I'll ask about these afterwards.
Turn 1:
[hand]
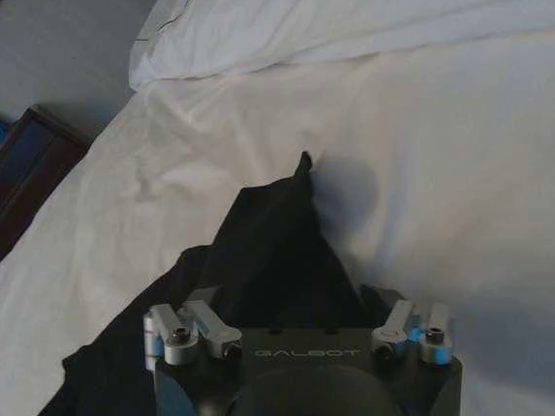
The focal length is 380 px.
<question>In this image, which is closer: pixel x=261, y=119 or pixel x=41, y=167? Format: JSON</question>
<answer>{"estimate": "pixel x=261, y=119"}</answer>
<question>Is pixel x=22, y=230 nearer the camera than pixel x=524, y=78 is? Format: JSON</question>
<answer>{"estimate": false}</answer>
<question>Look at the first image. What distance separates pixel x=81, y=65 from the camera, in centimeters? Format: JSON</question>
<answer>{"estimate_cm": 290.5}</answer>
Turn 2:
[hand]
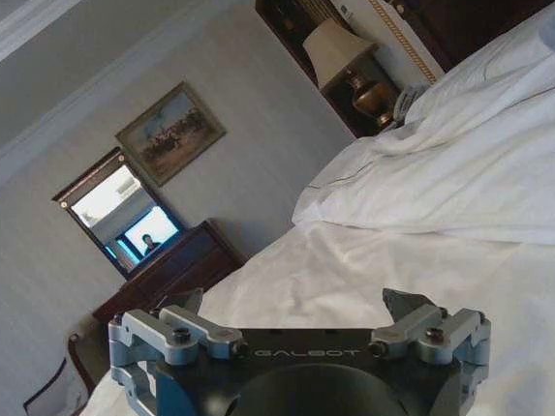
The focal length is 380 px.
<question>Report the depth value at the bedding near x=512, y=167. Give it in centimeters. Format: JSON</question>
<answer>{"estimate_cm": 39.7}</answer>
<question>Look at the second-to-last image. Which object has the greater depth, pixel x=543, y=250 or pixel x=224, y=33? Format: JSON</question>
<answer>{"estimate": "pixel x=224, y=33"}</answer>
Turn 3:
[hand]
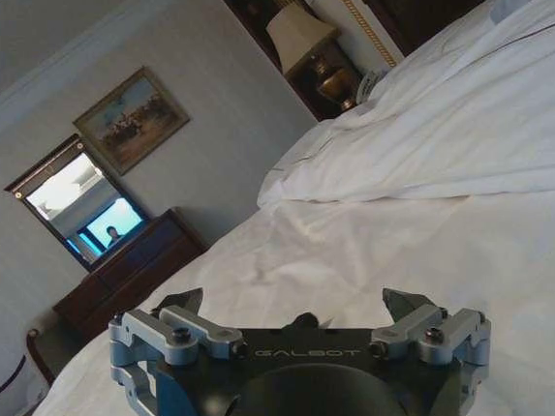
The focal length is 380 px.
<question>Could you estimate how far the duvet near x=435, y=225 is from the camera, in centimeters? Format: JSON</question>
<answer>{"estimate_cm": 41.7}</answer>
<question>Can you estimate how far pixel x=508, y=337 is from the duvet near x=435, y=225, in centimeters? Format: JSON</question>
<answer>{"estimate_cm": 19.6}</answer>
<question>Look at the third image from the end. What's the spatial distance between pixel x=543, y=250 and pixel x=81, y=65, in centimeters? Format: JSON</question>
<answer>{"estimate_cm": 338.2}</answer>
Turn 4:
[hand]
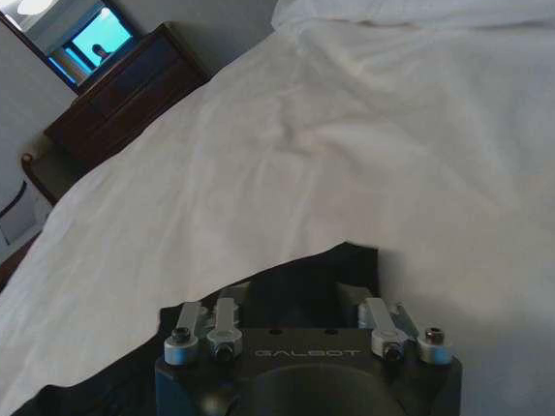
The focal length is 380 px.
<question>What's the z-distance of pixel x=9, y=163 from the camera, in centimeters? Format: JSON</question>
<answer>{"estimate_cm": 317.8}</answer>
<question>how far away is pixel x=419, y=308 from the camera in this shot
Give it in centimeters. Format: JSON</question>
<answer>{"estimate_cm": 21.2}</answer>
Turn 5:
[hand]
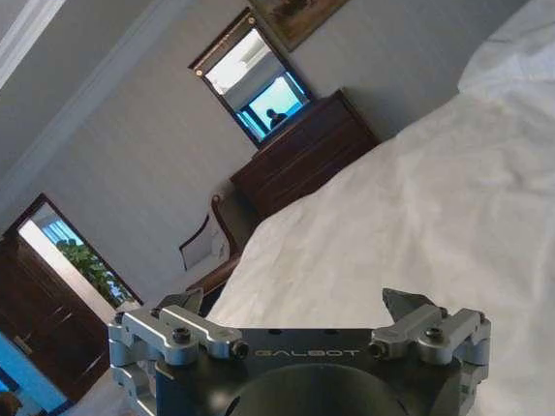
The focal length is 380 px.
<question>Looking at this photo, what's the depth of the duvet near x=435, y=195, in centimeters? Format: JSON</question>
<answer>{"estimate_cm": 67.3}</answer>
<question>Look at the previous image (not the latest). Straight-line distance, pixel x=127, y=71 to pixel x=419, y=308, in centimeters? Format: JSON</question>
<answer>{"estimate_cm": 277.4}</answer>
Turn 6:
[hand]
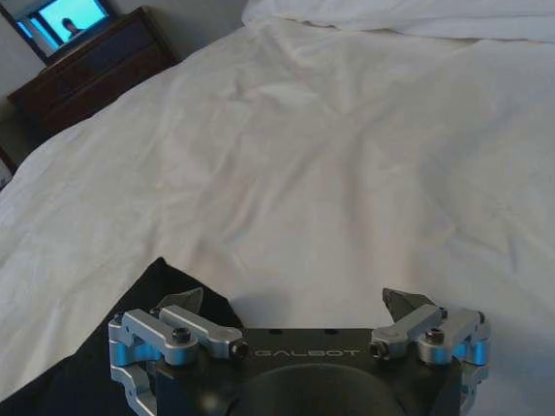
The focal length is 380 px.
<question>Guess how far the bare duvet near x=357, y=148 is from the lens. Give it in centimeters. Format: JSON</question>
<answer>{"estimate_cm": 34.1}</answer>
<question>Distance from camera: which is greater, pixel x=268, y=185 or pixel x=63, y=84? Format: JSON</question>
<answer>{"estimate": "pixel x=63, y=84"}</answer>
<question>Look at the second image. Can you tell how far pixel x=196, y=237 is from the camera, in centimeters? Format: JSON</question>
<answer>{"estimate_cm": 301.0}</answer>
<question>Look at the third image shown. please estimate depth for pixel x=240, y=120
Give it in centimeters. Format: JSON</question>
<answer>{"estimate_cm": 352.1}</answer>
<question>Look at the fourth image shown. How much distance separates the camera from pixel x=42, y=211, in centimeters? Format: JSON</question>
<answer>{"estimate_cm": 287.7}</answer>
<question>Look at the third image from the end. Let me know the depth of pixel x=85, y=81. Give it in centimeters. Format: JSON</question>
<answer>{"estimate_cm": 295.8}</answer>
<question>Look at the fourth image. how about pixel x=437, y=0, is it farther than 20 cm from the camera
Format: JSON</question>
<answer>{"estimate": true}</answer>
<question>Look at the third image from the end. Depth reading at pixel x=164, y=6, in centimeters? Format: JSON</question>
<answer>{"estimate_cm": 284.9}</answer>
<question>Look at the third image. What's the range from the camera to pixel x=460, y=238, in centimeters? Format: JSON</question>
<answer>{"estimate_cm": 35.3}</answer>
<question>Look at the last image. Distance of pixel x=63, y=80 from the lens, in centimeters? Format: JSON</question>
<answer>{"estimate_cm": 268.2}</answer>
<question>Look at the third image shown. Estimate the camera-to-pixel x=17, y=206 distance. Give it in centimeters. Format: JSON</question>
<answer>{"estimate_cm": 319.4}</answer>
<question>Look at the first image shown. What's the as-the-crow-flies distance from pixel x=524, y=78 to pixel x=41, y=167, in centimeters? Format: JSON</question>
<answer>{"estimate_cm": 293.6}</answer>
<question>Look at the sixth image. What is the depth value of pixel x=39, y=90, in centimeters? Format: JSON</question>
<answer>{"estimate_cm": 267.4}</answer>
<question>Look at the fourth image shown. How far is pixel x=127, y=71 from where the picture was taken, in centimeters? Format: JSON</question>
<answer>{"estimate_cm": 256.1}</answer>
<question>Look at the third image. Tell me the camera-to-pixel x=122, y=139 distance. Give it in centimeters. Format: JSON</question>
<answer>{"estimate_cm": 332.9}</answer>
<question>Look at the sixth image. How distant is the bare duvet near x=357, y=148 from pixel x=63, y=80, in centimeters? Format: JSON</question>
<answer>{"estimate_cm": 296.0}</answer>
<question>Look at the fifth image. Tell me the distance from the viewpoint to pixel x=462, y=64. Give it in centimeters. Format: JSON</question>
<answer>{"estimate_cm": 300.9}</answer>
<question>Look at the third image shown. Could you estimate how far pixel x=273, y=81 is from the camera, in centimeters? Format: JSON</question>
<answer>{"estimate_cm": 356.4}</answer>
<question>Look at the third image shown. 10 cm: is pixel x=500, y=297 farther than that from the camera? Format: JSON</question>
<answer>{"estimate": true}</answer>
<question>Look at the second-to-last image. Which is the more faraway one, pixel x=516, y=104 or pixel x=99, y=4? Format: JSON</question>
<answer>{"estimate": "pixel x=99, y=4"}</answer>
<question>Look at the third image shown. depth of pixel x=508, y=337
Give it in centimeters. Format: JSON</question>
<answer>{"estimate_cm": 23.3}</answer>
